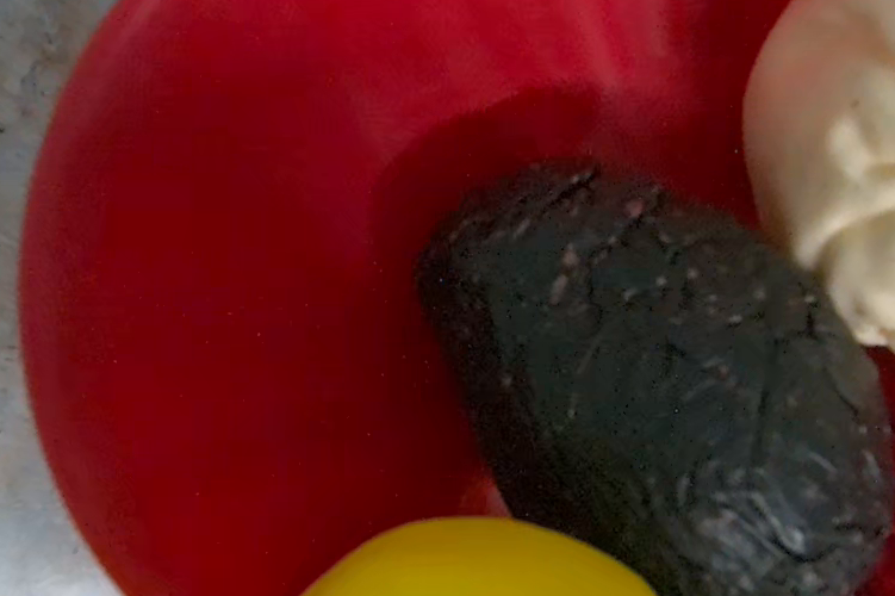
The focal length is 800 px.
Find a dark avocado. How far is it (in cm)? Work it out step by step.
Position in the image: (676, 405)
Endpoints: (447, 220), (872, 568)
Size in pixels = √((872 − 447)² + (568 − 220)²) = 549 px
Physical size ≈ 7.7 cm
Depth = focal length × physical size / size in pixels = 800 × 7.7 / 549 = 11.2 cm
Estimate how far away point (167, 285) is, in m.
0.10
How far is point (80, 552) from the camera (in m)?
0.14
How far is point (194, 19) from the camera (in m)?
0.09
